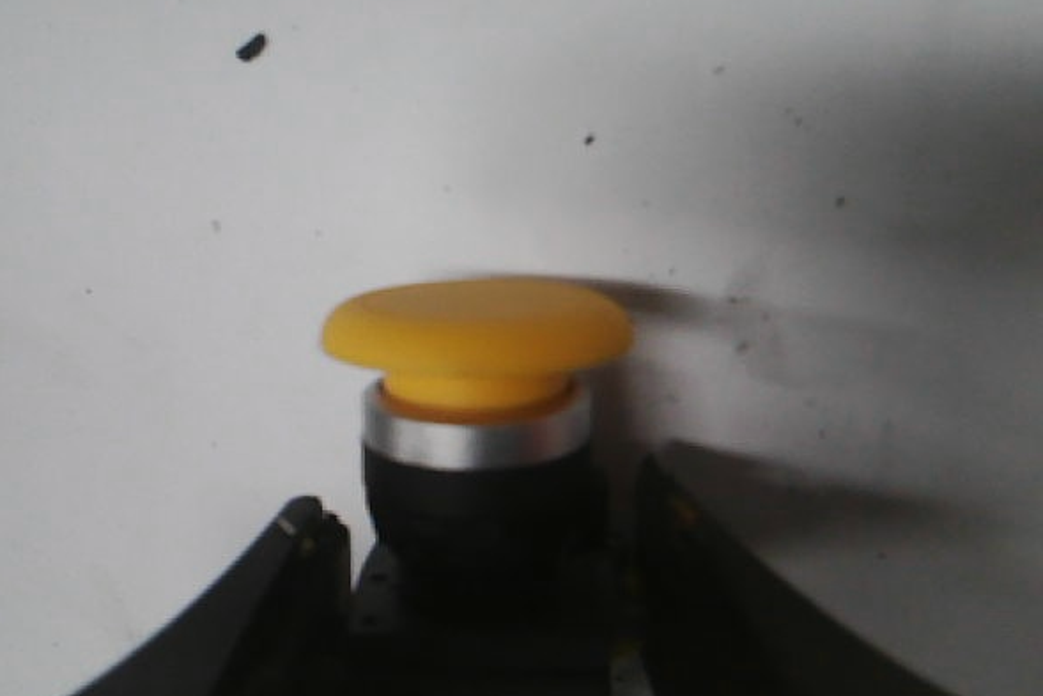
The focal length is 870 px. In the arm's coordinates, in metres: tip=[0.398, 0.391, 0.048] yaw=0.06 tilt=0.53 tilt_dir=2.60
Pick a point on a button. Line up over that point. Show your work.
Button: pixel (477, 340)
Going straight down, the gripper lands at: (493, 558)
Error right in the image ≈ 0.005 m
Error up in the image ≈ 0.030 m
Image right, in the arm's axes = (cos(yaw), sin(yaw)) = (cos(0.06), sin(0.06)) = (0.998, 0.060)
Image up, in the arm's axes = (-sin(yaw), cos(yaw)) = (-0.060, 0.998)
Move = error right × image right + error up × image up = 0.005 × (0.998, 0.060) + 0.030 × (-0.060, 0.998) = (0.003, 0.030) m
Target = tip + move = (0.398, 0.391) + (0.003, 0.030) = (0.401, 0.421) m
Length of the move = √(0.003² + 0.030²) = 0.030 m
Lined up already (within 0.02 m)? 0.030 ≥ 0.02, so no
